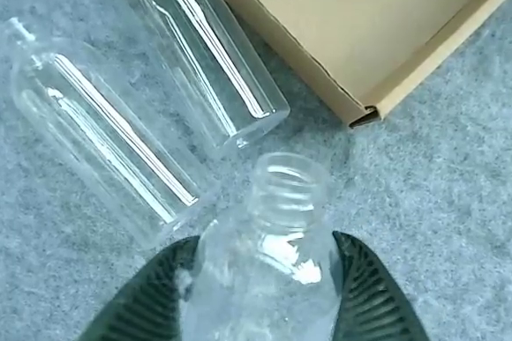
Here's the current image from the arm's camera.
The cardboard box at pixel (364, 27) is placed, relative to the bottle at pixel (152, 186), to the right in this shot.
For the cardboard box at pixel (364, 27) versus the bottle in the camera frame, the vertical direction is up.
